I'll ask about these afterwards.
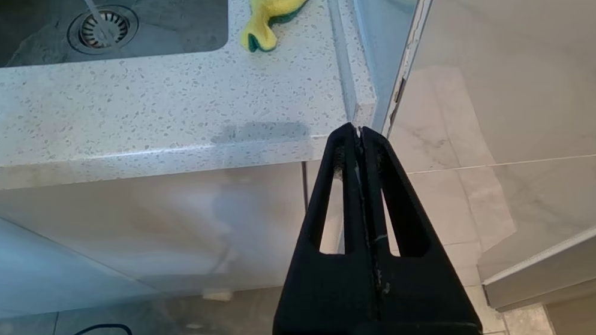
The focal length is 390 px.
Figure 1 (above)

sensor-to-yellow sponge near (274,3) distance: 14 inches
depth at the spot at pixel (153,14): 27 inches
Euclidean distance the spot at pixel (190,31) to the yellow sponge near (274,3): 14 inches
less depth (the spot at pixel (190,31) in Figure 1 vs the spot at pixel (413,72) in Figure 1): the spot at pixel (413,72) in Figure 1
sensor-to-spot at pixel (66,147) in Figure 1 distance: 12 inches
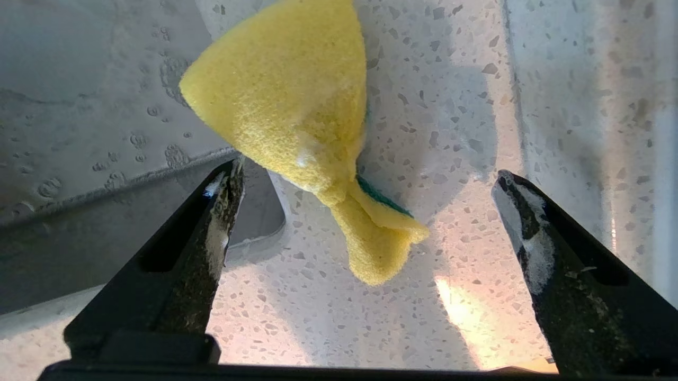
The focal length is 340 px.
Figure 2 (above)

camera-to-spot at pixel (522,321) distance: 7 inches
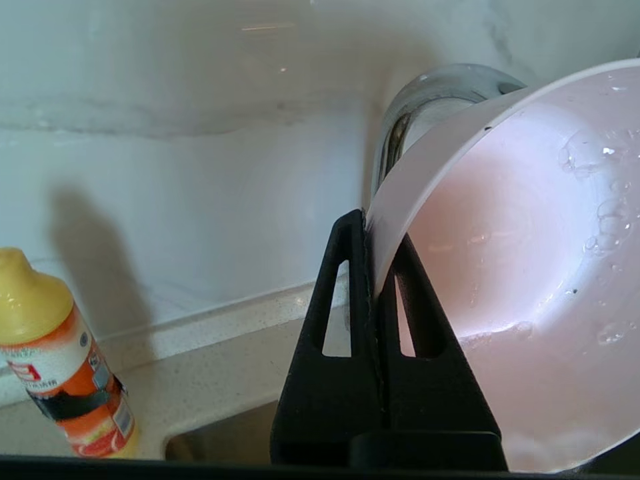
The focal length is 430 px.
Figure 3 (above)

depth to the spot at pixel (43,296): 11 inches
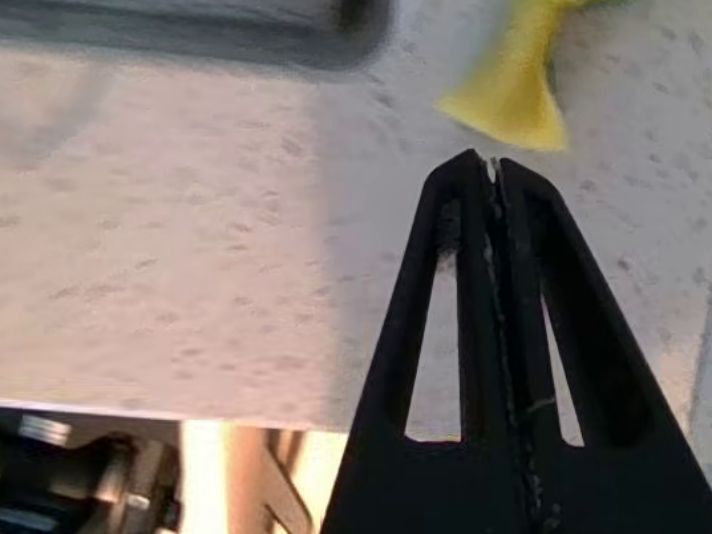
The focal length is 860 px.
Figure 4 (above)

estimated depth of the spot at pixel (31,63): 9 inches
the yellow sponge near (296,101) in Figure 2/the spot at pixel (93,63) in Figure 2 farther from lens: the spot at pixel (93,63) in Figure 2
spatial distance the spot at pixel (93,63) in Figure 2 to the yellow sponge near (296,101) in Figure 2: 13 inches
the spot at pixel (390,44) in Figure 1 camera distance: 9 inches
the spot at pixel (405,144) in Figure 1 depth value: 12 inches
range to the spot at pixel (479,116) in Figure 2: 5 inches
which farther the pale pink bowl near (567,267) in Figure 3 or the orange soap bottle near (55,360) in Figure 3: the orange soap bottle
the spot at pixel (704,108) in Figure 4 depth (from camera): 9 inches
